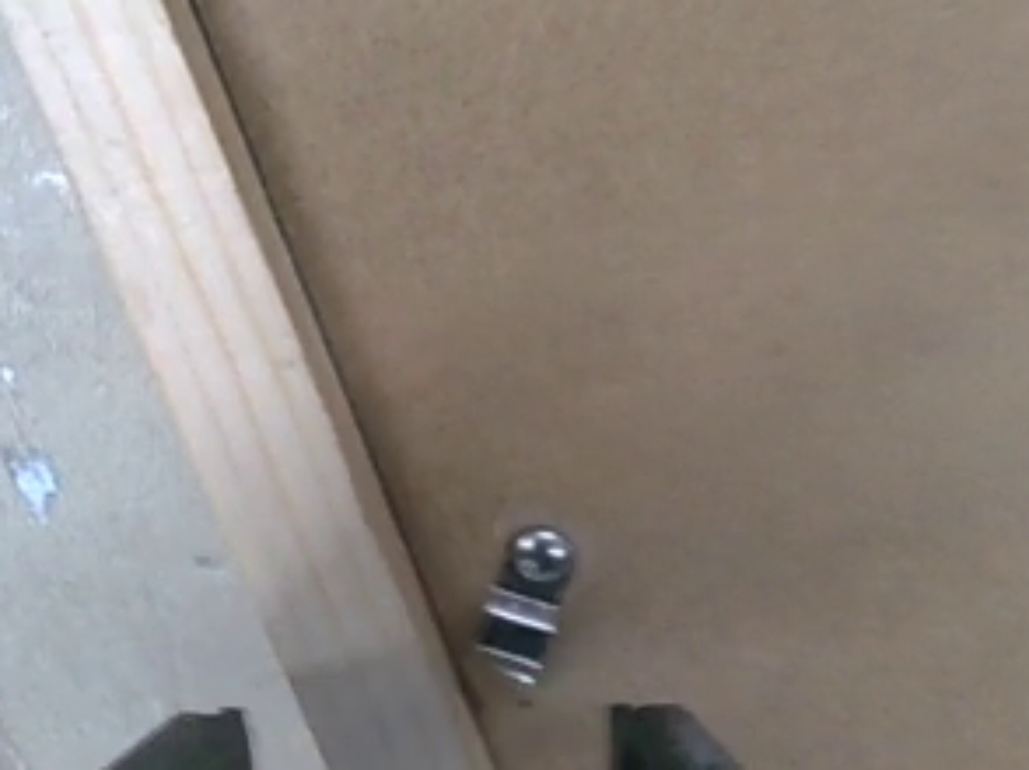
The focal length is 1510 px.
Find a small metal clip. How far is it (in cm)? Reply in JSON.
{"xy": [537, 558], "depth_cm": 16.6}
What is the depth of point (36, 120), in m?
0.16
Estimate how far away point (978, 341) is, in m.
0.16
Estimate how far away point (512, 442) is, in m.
0.16
